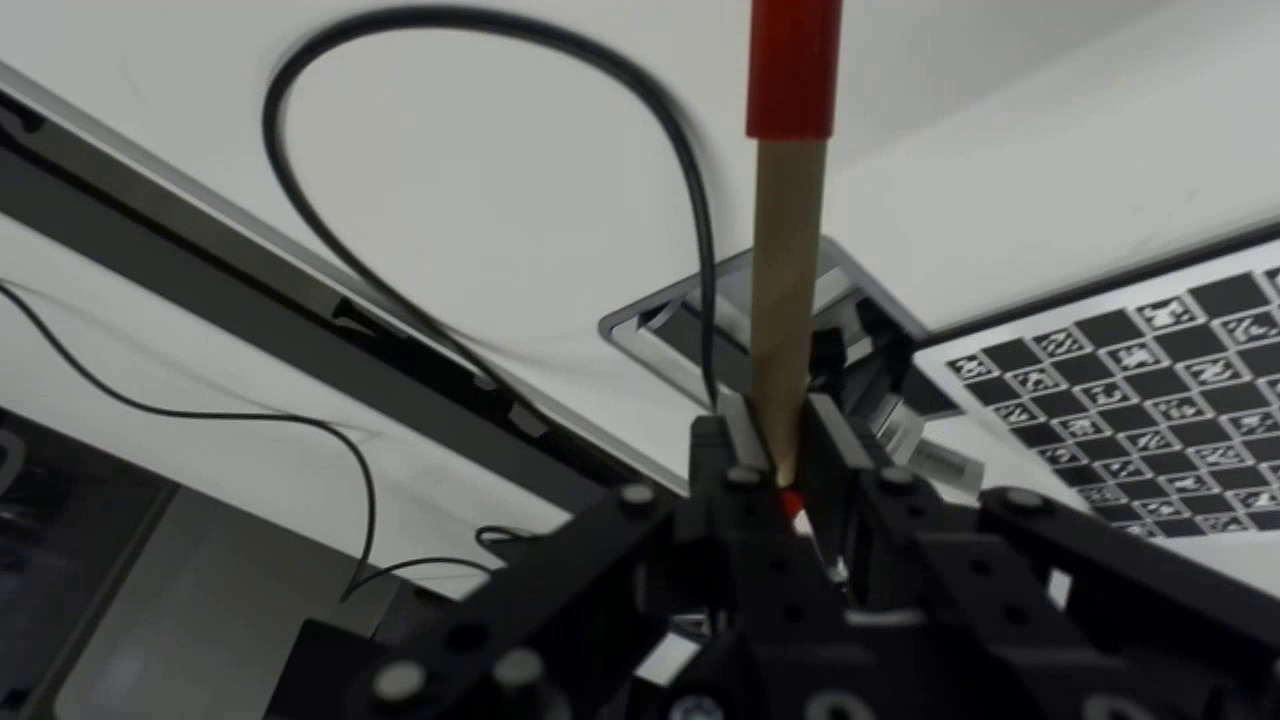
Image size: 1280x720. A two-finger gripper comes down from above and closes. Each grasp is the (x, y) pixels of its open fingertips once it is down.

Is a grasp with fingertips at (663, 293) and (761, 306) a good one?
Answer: Yes

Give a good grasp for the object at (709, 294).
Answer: [[682, 291], [741, 299]]

